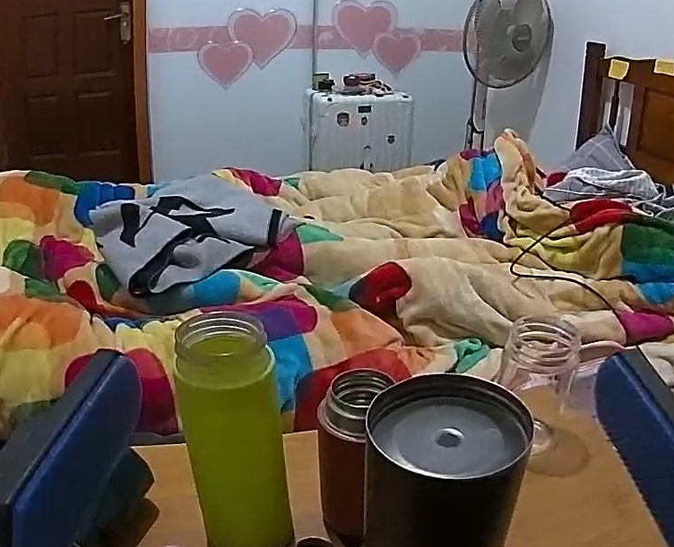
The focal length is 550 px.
Input: Depth of the brown flask from the viewer? Write "absent" for anything that's not in the picture.
Output: 34.4 cm
Input: Find the tall black tumbler cup and give the pixel. Write "absent" for anything that's not in the picture.
Output: <439, 525>
Input: What's the range from the camera to the spot at <475, 141>?
Output: 222.8 cm
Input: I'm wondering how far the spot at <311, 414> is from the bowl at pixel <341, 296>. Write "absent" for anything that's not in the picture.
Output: absent
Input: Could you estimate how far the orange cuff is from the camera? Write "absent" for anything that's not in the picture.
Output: absent
